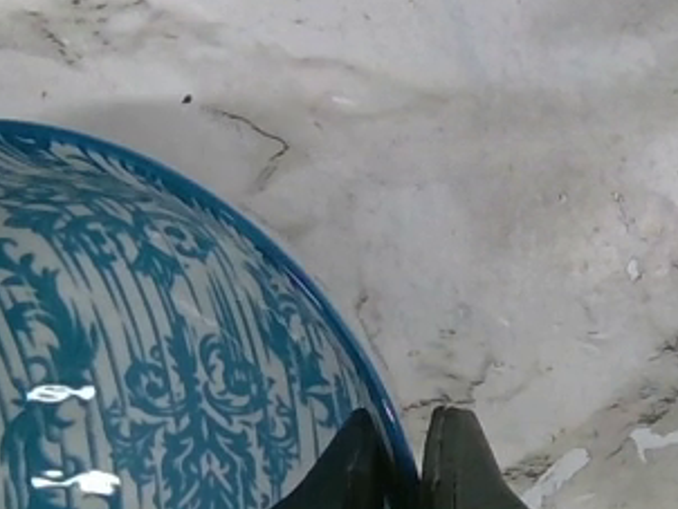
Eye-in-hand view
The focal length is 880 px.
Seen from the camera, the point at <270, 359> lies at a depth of 16.0 cm.
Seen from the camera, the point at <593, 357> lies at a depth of 19.4 cm.
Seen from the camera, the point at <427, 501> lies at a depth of 10.1 cm.
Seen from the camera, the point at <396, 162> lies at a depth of 18.1 cm.
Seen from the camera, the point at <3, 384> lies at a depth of 18.1 cm.
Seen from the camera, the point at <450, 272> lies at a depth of 18.8 cm.
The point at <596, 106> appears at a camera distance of 17.8 cm.
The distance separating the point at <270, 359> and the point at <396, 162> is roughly 4.9 cm.
